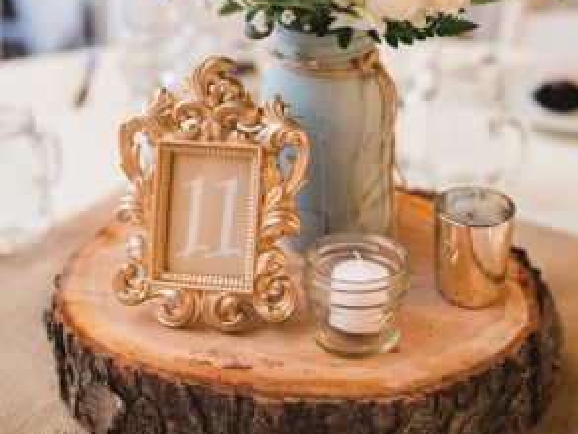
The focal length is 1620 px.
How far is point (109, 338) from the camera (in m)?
0.962
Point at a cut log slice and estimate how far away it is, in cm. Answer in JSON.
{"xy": [310, 389], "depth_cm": 91.2}
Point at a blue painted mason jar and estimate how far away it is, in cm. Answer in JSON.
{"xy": [338, 131], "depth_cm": 100.1}
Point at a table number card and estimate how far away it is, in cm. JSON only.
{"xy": [210, 204], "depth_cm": 96.4}
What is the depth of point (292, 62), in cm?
100.4
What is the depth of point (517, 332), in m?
0.967
